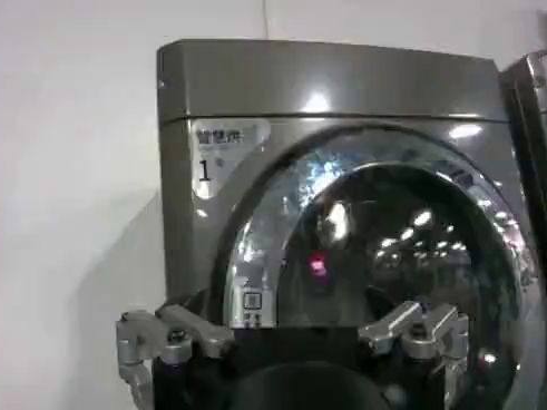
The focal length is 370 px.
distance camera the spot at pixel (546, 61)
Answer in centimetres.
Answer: Close to 76.2 cm.
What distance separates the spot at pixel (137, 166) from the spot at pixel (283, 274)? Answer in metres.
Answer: Estimated: 0.932 m.
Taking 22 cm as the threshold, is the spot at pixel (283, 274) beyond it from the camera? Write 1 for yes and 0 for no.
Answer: 1
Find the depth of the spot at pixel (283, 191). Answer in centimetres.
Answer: I'd say 56.1 cm.
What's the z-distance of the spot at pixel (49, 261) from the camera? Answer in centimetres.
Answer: The camera is 114.4 cm from the spot at pixel (49, 261).
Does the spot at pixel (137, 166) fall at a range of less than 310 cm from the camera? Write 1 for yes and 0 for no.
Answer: 1
